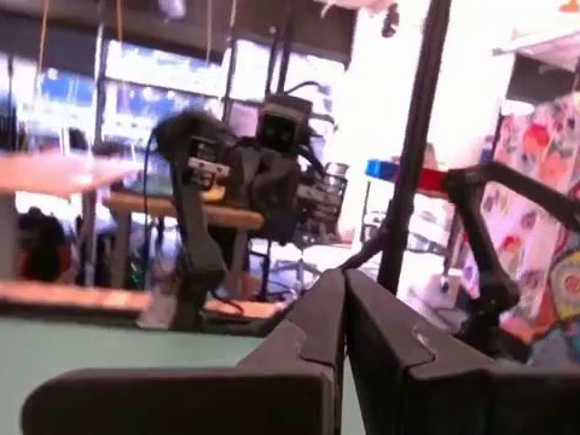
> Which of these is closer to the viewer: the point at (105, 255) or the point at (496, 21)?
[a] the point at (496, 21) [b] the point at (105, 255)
[b]
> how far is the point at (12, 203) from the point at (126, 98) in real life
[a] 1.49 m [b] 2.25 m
[b]
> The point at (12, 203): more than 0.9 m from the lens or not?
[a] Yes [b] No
[a]
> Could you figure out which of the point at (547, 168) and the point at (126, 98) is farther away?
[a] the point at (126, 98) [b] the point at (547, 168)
[a]
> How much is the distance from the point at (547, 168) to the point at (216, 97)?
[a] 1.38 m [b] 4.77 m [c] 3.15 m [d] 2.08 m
[c]
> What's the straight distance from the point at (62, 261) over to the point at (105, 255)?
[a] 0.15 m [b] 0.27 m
[b]
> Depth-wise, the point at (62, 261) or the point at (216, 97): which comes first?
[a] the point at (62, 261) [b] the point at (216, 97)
[a]
